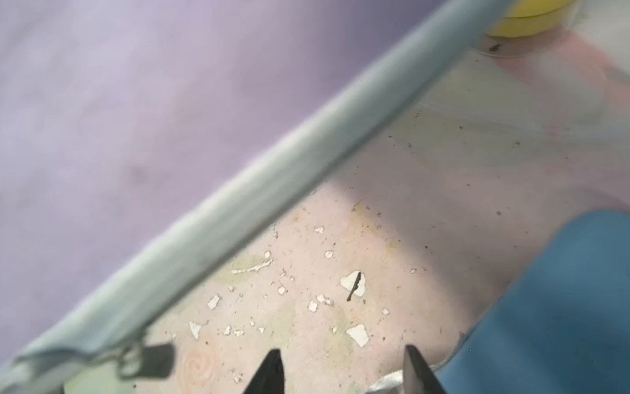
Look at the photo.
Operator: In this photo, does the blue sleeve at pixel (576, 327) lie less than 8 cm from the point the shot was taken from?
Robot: Nope.
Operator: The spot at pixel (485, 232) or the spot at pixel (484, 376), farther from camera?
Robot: The spot at pixel (485, 232).
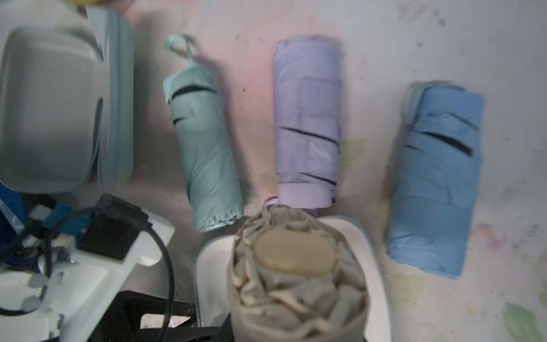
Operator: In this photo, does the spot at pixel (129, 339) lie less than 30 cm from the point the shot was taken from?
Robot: Yep.
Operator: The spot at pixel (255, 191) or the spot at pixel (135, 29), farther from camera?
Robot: The spot at pixel (135, 29).
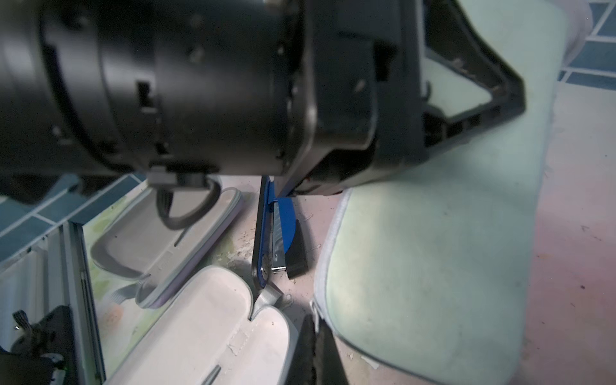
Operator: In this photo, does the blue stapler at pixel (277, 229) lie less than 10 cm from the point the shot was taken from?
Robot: Nope.
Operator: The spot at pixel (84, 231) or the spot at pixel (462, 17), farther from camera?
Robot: The spot at pixel (84, 231).
